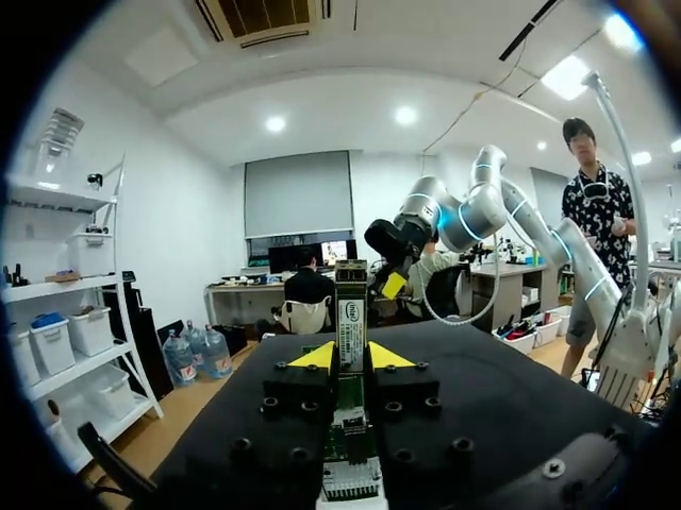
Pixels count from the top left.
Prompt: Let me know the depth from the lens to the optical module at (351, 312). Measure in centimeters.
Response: 11.1cm

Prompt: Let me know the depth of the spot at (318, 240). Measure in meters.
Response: 3.169m

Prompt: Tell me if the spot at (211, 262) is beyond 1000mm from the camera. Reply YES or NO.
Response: YES

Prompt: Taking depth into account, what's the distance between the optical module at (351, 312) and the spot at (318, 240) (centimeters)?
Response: 310.7cm

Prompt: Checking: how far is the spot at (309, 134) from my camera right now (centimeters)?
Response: 245.3cm

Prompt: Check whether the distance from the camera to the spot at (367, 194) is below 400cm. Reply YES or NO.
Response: YES

